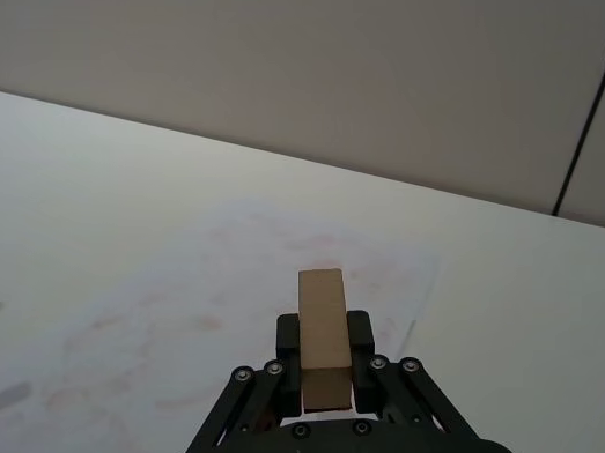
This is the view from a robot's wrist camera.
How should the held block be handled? Grip it firmly by its sides.
Depth difference? the paper near <174, 312> vs. the point near <324, 331>. ~14.5 cm
The paper near <174, 312> and the point near <324, 331>: distance? ~17.5 cm
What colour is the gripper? Black.
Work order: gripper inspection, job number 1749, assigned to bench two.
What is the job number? 1749.
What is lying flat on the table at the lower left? It is a large white sheet of paper with faint reddish marks.
